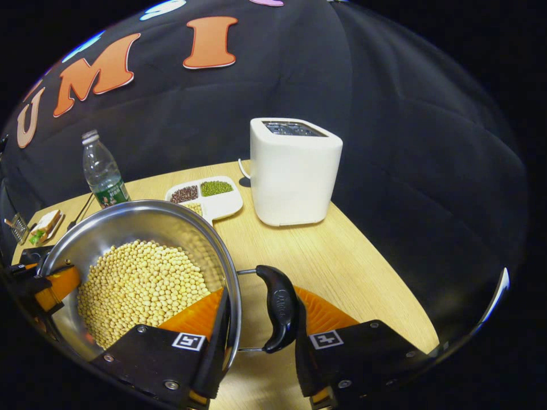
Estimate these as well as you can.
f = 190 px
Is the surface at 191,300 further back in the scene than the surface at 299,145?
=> no
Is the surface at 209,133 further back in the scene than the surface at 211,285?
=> yes
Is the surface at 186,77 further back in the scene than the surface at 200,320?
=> yes
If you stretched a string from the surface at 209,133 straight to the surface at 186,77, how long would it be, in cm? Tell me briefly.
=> A string stretched from the surface at 209,133 to the surface at 186,77 would measure 23 cm.
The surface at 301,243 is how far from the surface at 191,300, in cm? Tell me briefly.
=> A string stretched from the surface at 191,300 to the surface at 301,243 would measure 18 cm.
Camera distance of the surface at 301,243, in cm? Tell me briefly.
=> The distance from the camera to the surface at 301,243 is 27 cm.
